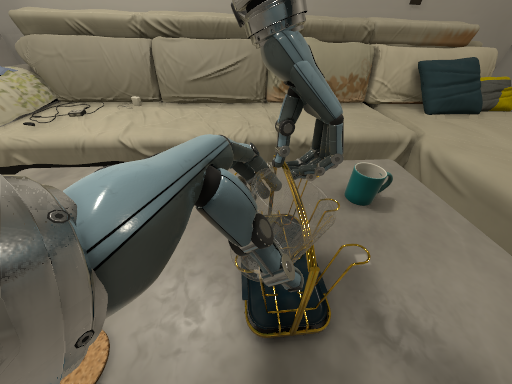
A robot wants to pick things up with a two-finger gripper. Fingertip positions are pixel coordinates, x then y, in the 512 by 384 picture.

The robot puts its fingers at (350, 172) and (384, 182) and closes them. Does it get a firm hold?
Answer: Yes

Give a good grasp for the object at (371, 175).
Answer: [[349, 174], [384, 186]]

